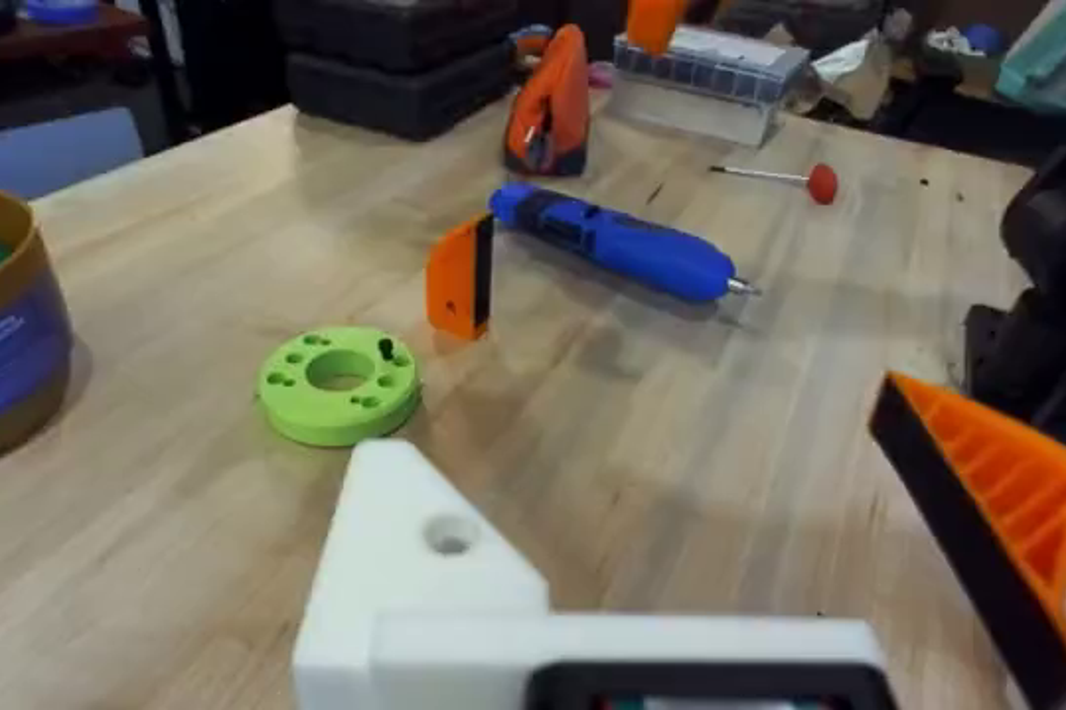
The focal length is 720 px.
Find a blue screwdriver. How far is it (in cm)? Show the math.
Pixel: (642, 249)
Endpoints: (495, 193), (757, 293)
Span in pixels = sqrt((757 - 495)**2 + (293 - 193)**2) = 280 px
Physical span ~ 22.2 cm
Distance = focal length * physical span / span in pixels = 720 * 22.2 / 280 = 57.1 cm
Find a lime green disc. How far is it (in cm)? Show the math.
Pixel: (340, 385)
Endpoints: (257, 386), (419, 386)
Span in pixels = 419 - 257 = 162 px
Physical span ~ 8.7 cm
Distance = focal length * physical span / span in pixels = 720 * 8.7 / 162 = 38.7 cm
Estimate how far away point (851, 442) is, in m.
0.428
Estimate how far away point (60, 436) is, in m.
0.379
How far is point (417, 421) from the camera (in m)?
0.412
